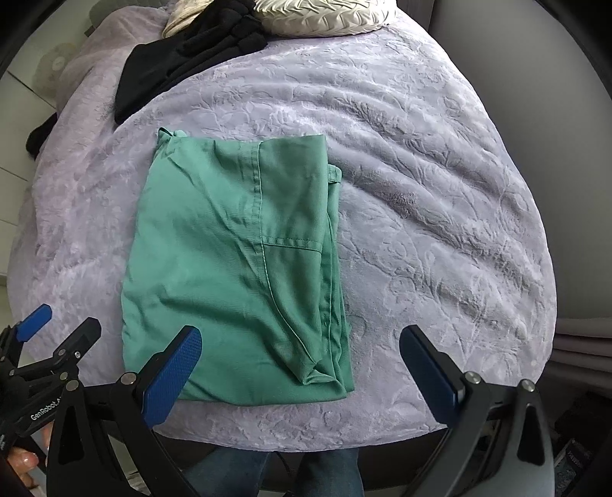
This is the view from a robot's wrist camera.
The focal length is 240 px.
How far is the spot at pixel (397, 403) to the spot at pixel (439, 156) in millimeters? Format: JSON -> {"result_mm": 330}
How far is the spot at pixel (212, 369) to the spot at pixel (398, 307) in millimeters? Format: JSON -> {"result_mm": 211}
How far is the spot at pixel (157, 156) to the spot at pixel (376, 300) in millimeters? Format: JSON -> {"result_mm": 368}
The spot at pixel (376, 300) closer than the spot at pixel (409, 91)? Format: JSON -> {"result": true}
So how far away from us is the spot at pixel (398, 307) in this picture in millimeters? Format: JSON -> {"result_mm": 242}
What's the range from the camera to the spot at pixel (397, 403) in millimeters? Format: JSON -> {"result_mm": 216}
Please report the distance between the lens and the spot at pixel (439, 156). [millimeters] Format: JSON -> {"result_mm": 273}
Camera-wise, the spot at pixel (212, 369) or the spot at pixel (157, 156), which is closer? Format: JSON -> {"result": "spot at pixel (212, 369)"}
